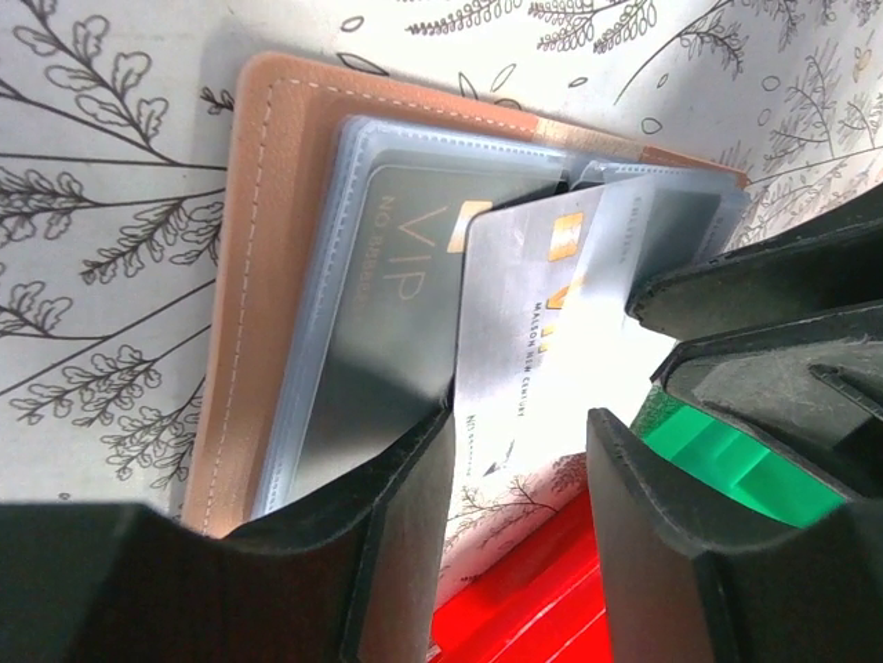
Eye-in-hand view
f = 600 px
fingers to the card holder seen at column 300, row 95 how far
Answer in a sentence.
The distance separating the card holder seen at column 300, row 95 from the fingertips is 8.9 cm.
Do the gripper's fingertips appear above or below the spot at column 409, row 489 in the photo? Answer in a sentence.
The gripper's fingertips appear above the spot at column 409, row 489 in the photo.
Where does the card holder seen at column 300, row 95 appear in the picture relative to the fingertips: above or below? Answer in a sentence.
The card holder seen at column 300, row 95 appears above the fingertips in the picture.
